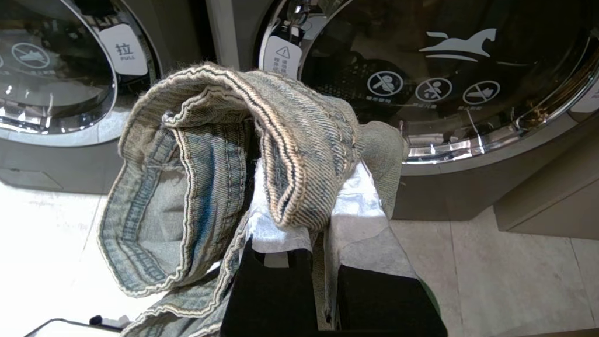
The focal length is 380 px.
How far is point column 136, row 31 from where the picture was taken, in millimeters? About 538 millimeters.
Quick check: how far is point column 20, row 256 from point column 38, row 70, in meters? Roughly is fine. It's about 0.62 meters.
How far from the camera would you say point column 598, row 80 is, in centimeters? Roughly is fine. Depth: 55 centimeters.
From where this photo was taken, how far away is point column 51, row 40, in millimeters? I'd estimate 556 millimeters.
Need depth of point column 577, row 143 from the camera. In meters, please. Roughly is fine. The depth is 0.79 meters.
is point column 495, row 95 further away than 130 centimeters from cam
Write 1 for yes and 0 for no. 0
